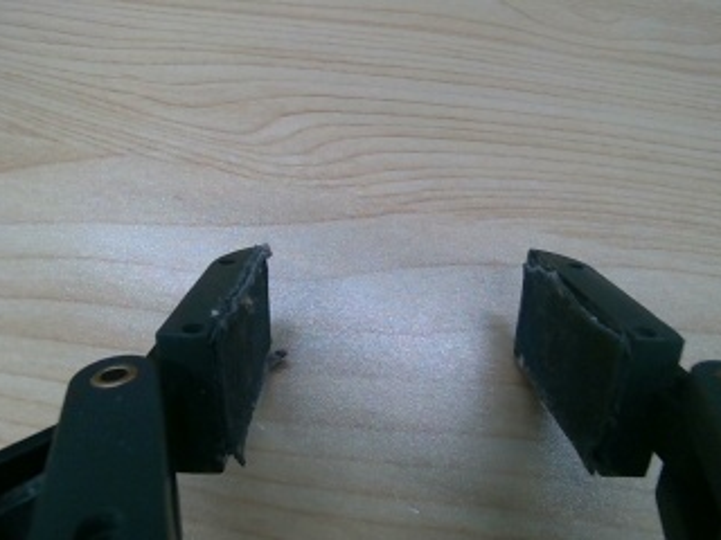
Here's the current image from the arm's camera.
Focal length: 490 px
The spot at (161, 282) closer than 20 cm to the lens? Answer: yes
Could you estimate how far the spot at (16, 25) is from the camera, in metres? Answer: 0.158 m
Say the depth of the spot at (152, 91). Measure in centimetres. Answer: 14.4 cm
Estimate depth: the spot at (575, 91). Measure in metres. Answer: 0.148 m
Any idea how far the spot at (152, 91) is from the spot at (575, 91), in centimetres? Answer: 12.7 cm
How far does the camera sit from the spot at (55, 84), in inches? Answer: 5.7 in
